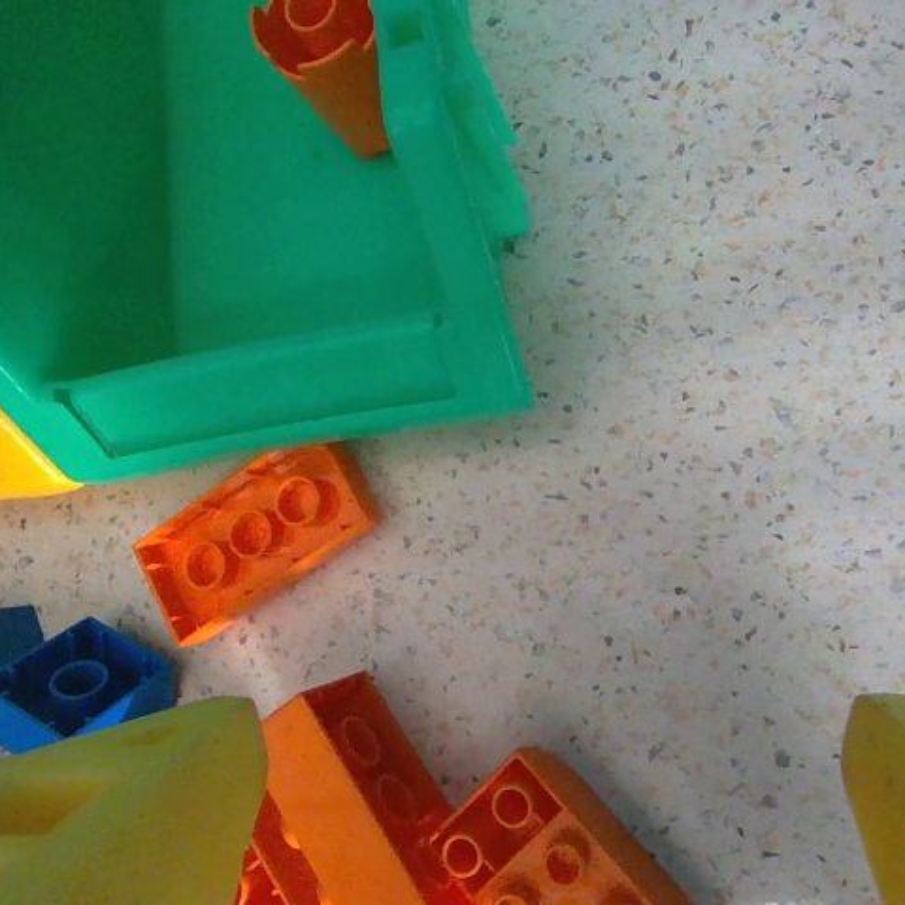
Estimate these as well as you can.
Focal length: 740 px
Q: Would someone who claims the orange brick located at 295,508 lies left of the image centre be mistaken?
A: No.
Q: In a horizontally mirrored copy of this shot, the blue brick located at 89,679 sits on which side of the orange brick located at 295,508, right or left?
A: Right.
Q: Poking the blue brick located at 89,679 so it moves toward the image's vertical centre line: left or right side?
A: Left.
